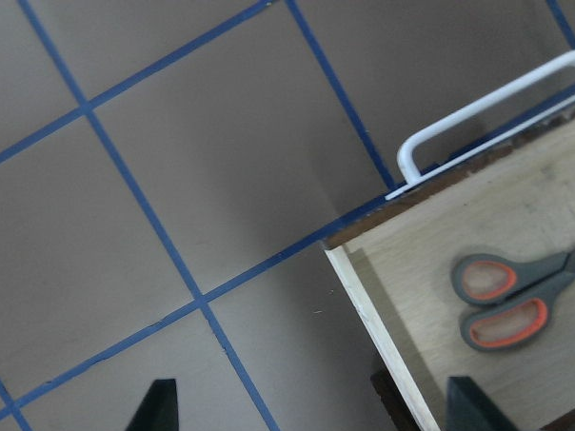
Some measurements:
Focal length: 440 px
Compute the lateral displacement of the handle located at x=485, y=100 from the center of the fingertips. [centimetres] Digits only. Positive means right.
14.3
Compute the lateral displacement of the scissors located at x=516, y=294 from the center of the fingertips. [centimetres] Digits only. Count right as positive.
18.0
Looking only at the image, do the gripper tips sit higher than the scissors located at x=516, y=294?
no
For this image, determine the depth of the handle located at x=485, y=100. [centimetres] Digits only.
32.5
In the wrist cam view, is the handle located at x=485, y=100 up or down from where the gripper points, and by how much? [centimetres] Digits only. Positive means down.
-13.5
